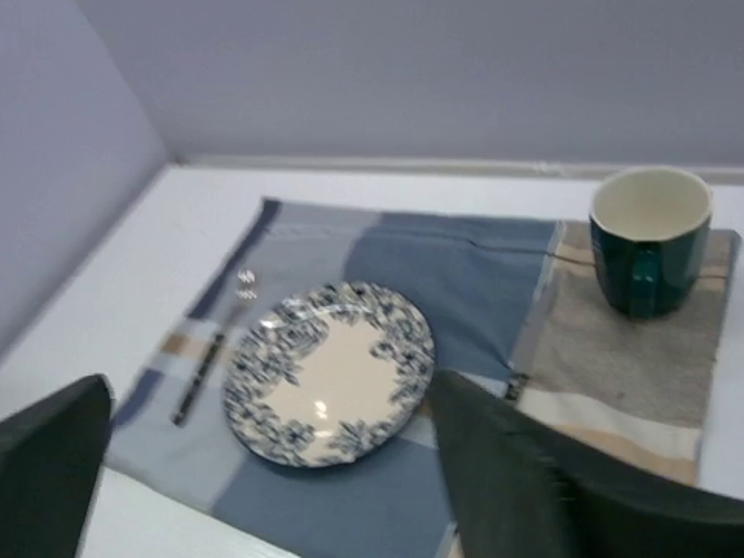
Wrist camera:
Relative to the gripper, is the mug seen at <650, 212> on the left? no
gripper pushed 6 inches where it points... still short of the mug seen at <650, 212>? yes
